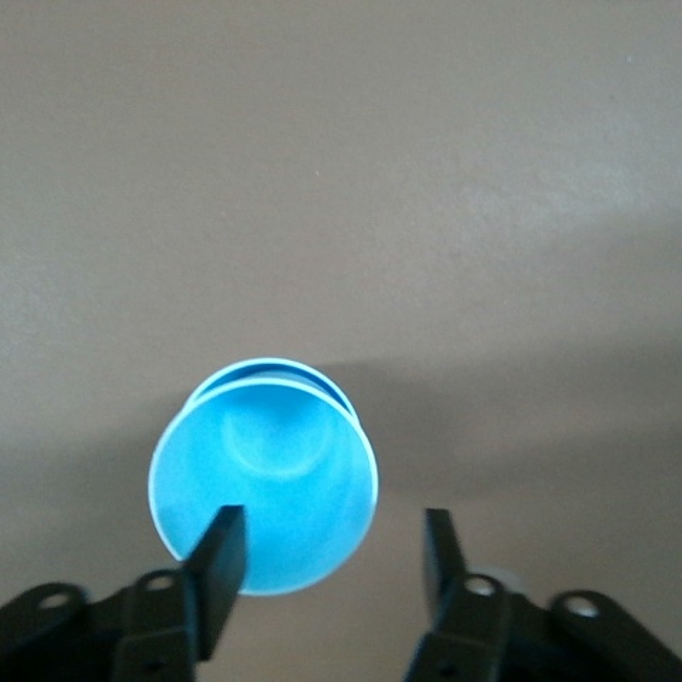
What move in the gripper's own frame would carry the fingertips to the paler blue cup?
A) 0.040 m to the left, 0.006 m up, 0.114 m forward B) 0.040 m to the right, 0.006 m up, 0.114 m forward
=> A
